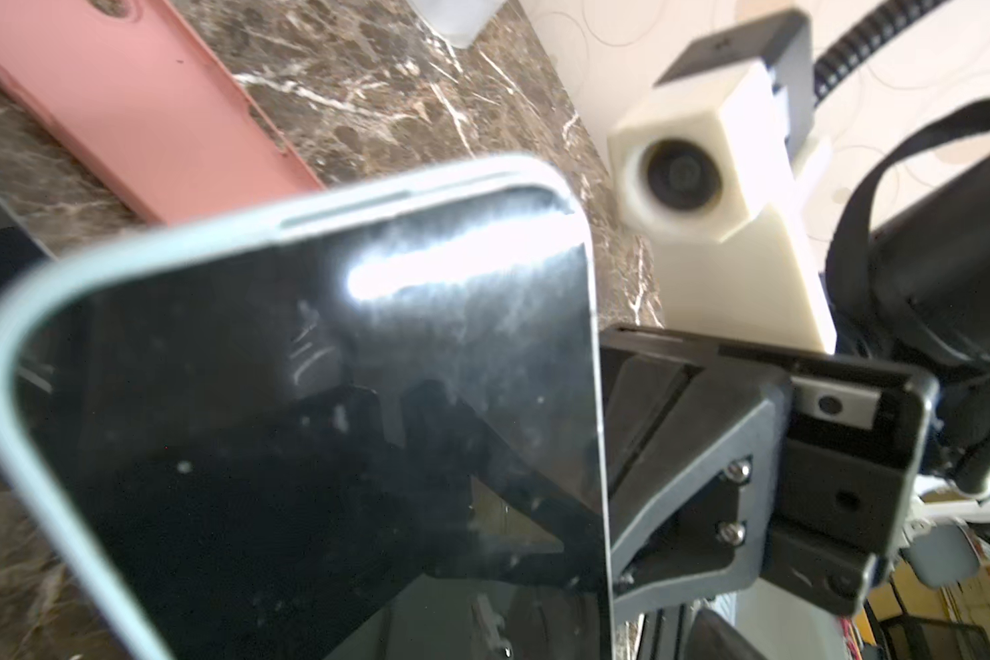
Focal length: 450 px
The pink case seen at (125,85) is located 219 mm from the end effector's fingertips.
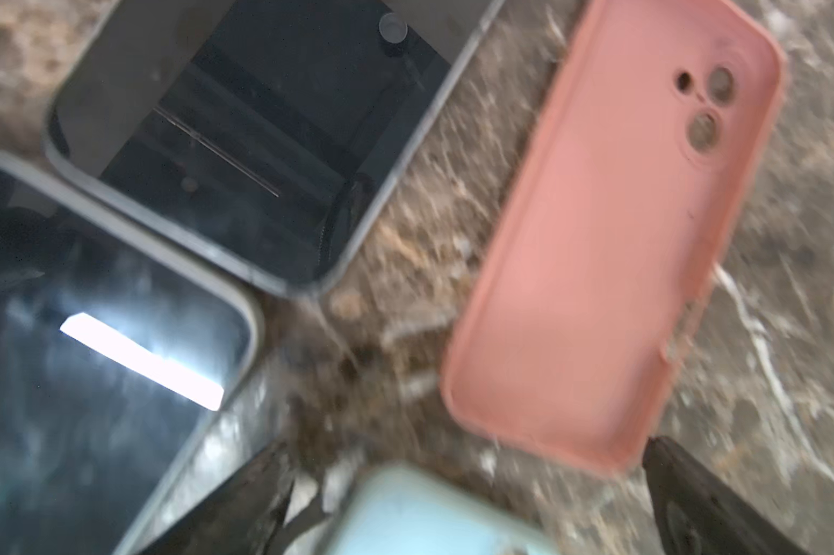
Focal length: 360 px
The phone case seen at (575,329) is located 51 mm from the end effector's fingertips.
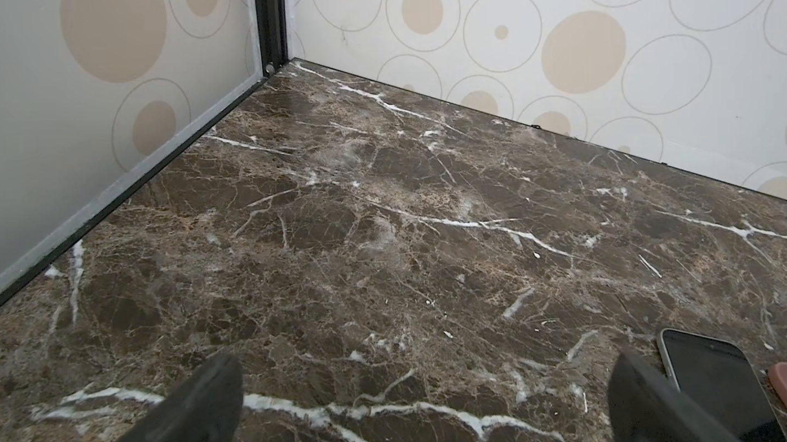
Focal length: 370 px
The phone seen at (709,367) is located 309 mm from the end effector's fingertips.
